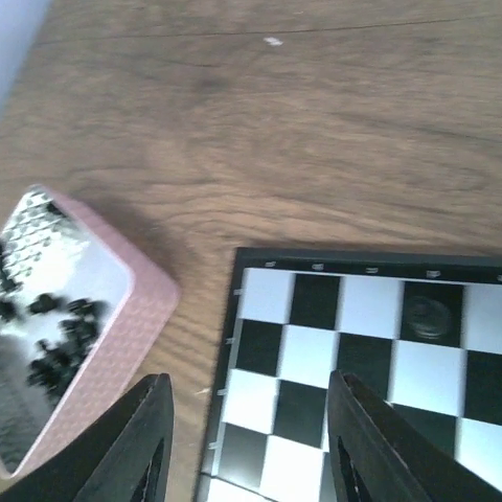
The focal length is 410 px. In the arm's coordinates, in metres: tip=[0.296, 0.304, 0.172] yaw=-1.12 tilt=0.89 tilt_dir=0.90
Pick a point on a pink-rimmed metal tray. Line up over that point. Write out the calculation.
Pink-rimmed metal tray: at (135, 314)
Where the gripper would land: (384, 396)
Error right in the picture ≈ -0.152 m
Error up in the picture ≈ 0.053 m
Picture right, in the arm's axes = (cos(yaw), sin(yaw)) = (cos(-1.12), sin(-1.12)) = (0.436, -0.900)
Picture up, in the arm's axes = (-sin(yaw), cos(yaw)) = (0.900, 0.436)
Move = error right × picture right + error up × picture up = -0.152 × (0.436, -0.900) + 0.053 × (0.900, 0.436) = (-0.019, 0.160) m
Target = tip + move = (0.296, 0.304) + (-0.019, 0.160) = (0.277, 0.464) m
Distance to move = √((-0.019)² + 0.160²) = 0.161 m
Lined up to begin with (within 0.02 m)? 0.161 ≥ 0.02, so no
